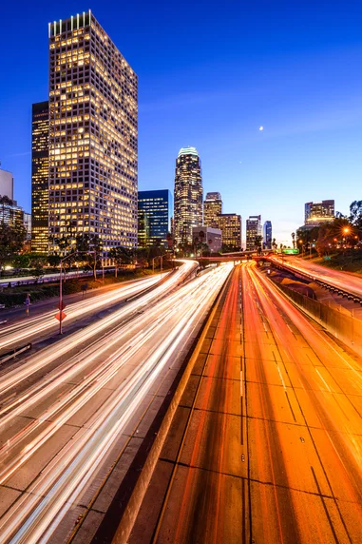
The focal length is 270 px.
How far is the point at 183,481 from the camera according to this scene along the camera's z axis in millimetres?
9267

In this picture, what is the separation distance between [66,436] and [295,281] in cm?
6103

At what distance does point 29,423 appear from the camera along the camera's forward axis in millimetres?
12456

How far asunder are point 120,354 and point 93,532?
13924 mm

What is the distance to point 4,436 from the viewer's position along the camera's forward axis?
11.6 m

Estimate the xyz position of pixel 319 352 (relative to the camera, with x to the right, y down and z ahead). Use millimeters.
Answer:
(11586, 6788, 22385)

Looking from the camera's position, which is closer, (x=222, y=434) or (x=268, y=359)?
(x=222, y=434)

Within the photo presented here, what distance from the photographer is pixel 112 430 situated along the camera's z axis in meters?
11.9

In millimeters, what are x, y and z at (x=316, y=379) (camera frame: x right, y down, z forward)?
(8822, 7066, 17382)

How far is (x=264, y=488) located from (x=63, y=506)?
258 inches

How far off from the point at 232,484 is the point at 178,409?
4.99 meters

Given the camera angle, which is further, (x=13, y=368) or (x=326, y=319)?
(x=326, y=319)

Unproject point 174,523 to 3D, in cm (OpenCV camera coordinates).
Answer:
(-20, 742, 780)

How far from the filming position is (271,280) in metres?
74.4

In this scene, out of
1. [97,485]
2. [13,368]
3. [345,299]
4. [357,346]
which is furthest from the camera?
[345,299]

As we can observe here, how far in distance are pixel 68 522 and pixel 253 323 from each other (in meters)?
26.1

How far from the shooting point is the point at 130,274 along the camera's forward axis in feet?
261

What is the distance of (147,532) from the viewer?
7.55m

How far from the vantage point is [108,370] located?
18.3 metres

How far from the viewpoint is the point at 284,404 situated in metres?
14.4

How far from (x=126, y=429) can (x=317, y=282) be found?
161 ft

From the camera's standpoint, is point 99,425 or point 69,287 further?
point 69,287

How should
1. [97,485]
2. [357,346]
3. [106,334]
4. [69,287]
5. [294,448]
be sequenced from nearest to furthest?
[97,485] → [294,448] → [357,346] → [106,334] → [69,287]
